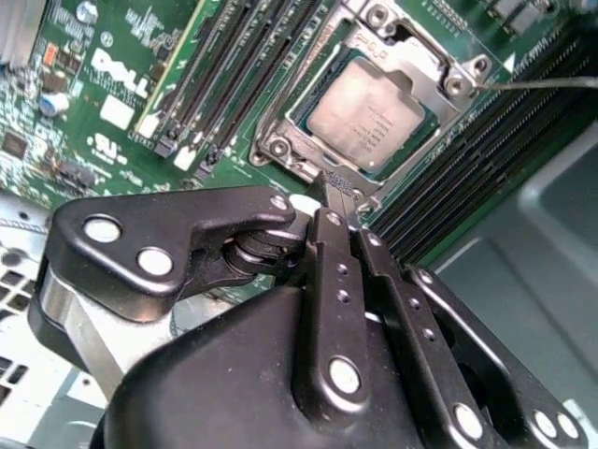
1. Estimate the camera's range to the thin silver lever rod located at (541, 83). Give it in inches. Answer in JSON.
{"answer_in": 5.3}
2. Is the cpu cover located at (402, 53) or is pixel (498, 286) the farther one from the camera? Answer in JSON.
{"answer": "pixel (498, 286)"}
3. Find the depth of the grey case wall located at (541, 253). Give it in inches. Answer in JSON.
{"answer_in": 6.5}
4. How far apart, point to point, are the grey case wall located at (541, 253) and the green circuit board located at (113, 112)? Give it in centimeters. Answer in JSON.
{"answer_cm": 20.8}
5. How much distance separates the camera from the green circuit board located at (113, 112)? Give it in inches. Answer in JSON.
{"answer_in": 6.9}
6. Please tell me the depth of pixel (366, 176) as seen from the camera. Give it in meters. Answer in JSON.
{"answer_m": 0.185}
